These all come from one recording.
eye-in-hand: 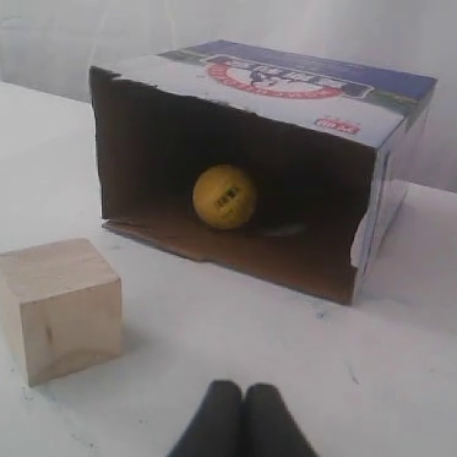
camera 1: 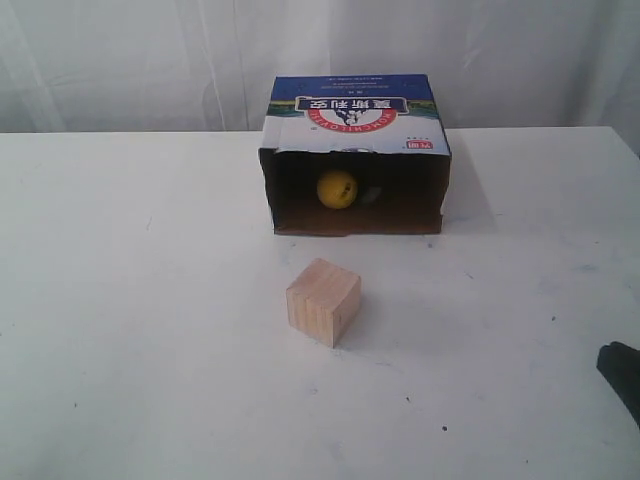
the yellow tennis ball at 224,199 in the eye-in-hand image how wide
0.057 metres.
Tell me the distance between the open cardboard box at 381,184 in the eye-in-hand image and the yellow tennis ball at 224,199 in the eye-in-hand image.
0.141 metres.
